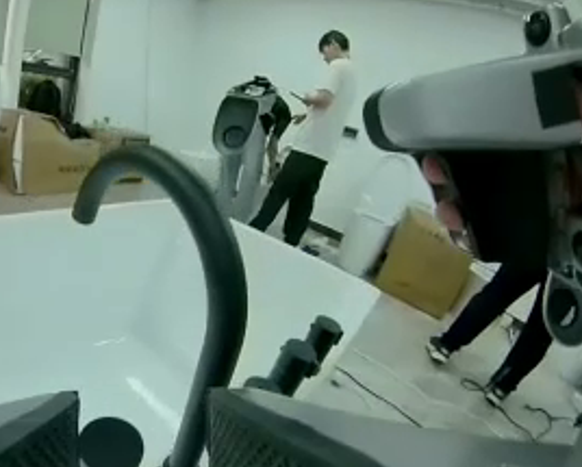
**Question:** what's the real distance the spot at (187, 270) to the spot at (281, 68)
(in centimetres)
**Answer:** about 306 cm

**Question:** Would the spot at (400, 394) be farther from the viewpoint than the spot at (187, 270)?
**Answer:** yes

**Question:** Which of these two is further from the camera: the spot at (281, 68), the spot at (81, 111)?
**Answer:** the spot at (281, 68)

